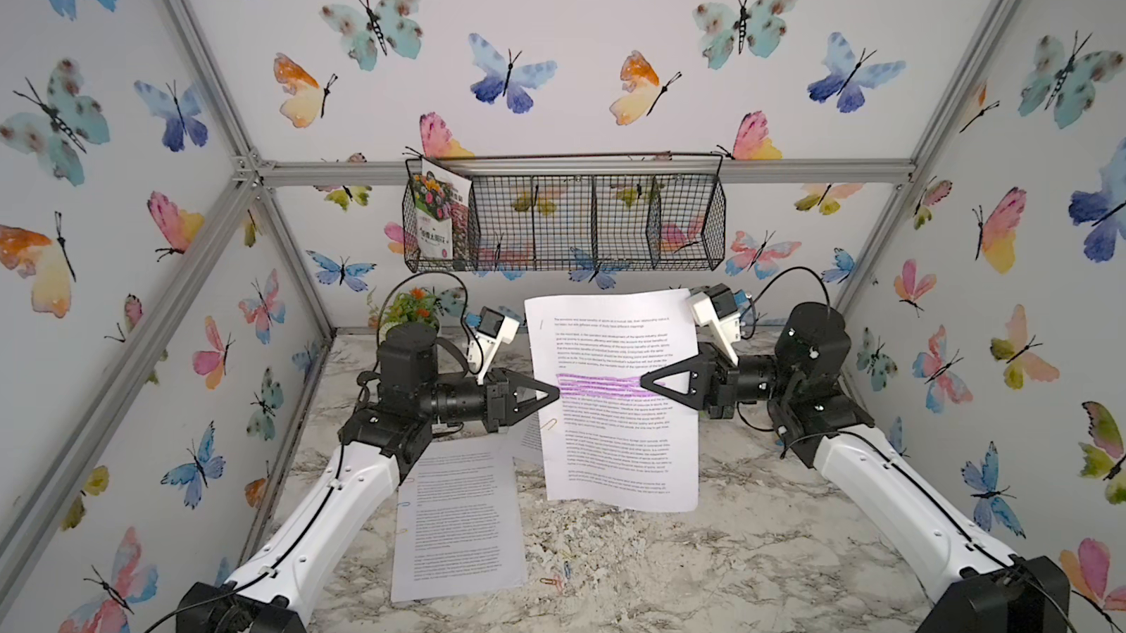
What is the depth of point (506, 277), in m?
1.17
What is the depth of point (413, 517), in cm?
94.0
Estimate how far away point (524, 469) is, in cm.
100.0
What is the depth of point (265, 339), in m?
1.04
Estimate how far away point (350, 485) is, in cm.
51.2
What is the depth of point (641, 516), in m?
0.94
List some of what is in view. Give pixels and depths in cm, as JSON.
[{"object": "black wire basket", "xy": [520, 213], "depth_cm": 99.4}, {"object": "colourful seed packet booklet", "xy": [435, 205], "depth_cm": 91.6}]
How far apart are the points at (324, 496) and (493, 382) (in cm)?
22.2
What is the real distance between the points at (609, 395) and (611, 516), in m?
0.35
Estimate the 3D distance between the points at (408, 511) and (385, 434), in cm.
42.6
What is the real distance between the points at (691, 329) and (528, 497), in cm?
47.7
